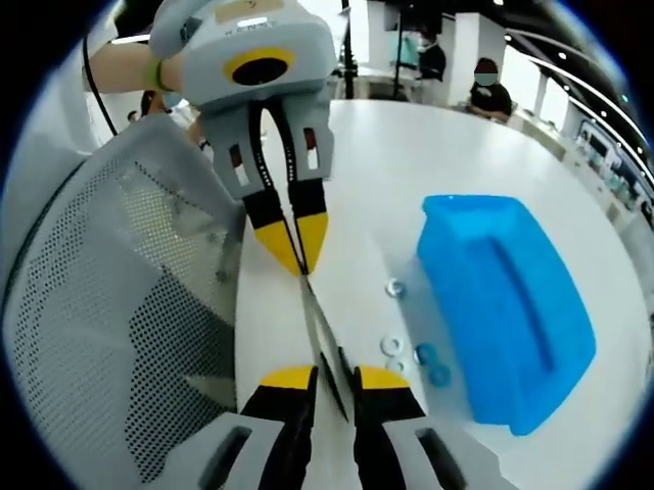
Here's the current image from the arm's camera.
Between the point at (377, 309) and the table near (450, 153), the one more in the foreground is the point at (377, 309).
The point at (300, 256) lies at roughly 7.1 inches from the camera.
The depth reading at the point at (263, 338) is 5.5 inches.
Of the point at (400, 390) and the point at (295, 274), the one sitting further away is the point at (295, 274).
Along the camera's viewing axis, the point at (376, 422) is 2.1 inches out.
